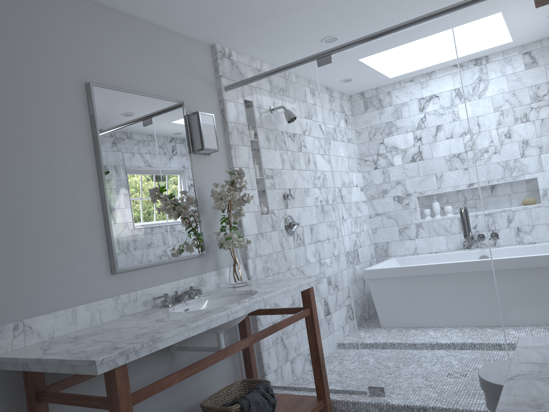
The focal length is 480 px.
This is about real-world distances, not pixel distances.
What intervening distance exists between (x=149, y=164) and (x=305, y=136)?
463 cm

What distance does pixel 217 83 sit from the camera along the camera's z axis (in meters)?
3.37

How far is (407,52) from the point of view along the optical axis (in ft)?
24.7

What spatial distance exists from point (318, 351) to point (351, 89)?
5.85 metres

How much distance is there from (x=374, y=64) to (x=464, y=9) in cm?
147

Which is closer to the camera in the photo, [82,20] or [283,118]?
[82,20]

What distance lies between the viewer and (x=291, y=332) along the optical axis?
571 centimetres

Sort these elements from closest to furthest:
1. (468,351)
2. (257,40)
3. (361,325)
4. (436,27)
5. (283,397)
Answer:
(283,397) < (257,40) < (468,351) < (361,325) < (436,27)

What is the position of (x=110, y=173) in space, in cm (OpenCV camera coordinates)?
(-84, -17, 244)

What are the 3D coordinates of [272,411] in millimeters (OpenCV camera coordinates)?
(-13, 1070, 2475)

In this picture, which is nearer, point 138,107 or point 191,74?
point 138,107

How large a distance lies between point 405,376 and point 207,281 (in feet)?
8.84

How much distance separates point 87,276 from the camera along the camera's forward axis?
2.26 m

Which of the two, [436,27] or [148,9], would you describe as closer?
[148,9]

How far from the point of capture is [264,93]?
7.34 meters

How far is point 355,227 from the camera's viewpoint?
674 cm

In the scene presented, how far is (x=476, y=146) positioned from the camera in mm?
6573

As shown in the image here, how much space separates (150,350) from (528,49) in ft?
23.3

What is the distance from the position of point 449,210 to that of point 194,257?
4.56 metres

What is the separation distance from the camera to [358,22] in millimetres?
3368

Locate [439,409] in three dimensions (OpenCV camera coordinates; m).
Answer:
(0.90, 1.10, 2.58)

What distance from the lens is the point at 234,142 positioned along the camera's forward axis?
22.7 ft

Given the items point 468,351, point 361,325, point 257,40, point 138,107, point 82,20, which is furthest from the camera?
point 361,325
